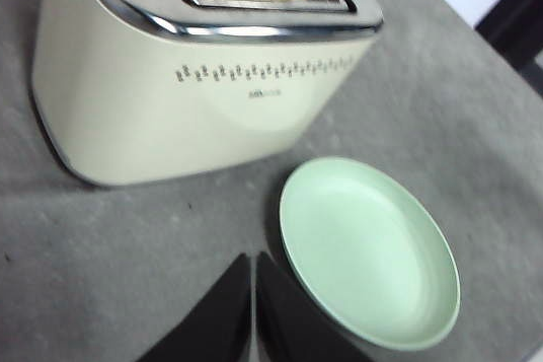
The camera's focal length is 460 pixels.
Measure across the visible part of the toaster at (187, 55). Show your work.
True size ≈ 26.1 cm
Opposite edges: (35, 39), (349, 72)
Size in pixels = √((349 − 35)² + (72 − 39)²) = 316 px
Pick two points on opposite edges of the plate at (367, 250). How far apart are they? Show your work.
True size ≈ 20.3 cm
Opposite edges: (290, 174), (448, 333)
Size in pixels = √((448 − 290)² + (333 − 174)²) = 224 px
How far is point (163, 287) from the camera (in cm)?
35.7
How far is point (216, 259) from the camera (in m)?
0.392
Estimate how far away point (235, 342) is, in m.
0.092
